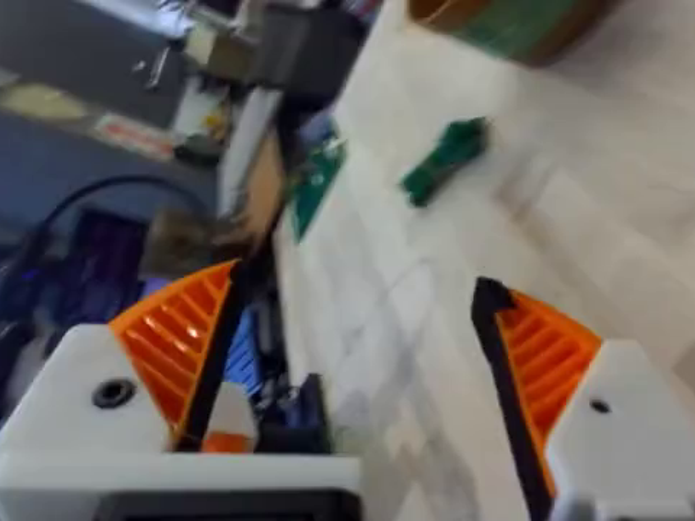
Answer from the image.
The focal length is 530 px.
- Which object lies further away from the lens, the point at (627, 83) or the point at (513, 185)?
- the point at (513, 185)
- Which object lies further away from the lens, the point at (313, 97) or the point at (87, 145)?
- the point at (87, 145)
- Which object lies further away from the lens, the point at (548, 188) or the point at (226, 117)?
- the point at (226, 117)
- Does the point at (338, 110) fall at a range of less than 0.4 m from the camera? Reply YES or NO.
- NO
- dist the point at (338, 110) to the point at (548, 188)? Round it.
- 0.57 m
